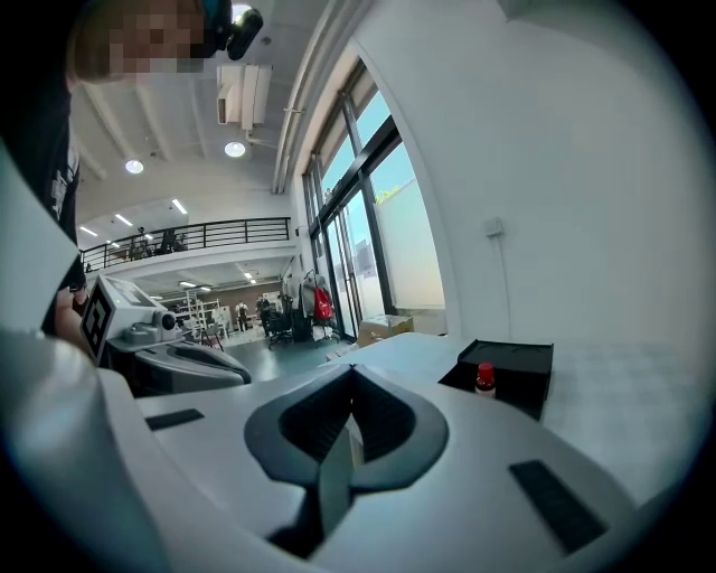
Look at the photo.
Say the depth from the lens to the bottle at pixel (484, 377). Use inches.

Depth: 10.8 inches.

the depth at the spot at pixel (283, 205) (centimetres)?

Approximately 504.6 centimetres.

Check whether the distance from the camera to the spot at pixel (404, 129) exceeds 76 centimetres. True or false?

true

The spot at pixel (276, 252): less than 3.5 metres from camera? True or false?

false

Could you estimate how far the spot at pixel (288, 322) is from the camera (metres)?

Roughly 4.073 metres from the viewpoint.

